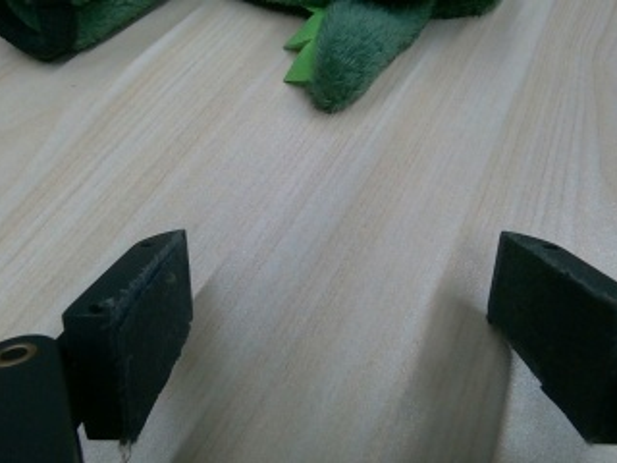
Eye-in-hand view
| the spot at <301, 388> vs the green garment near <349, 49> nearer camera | the spot at <301, 388> |
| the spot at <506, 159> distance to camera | 129mm |
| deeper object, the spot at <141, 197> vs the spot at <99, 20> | the spot at <99, 20> |
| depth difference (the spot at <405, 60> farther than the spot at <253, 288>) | 42mm |
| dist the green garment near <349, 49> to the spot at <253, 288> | 79mm |
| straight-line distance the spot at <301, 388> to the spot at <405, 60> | 117mm |
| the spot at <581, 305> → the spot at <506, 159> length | 76mm |
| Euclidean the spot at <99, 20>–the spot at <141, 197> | 74mm |
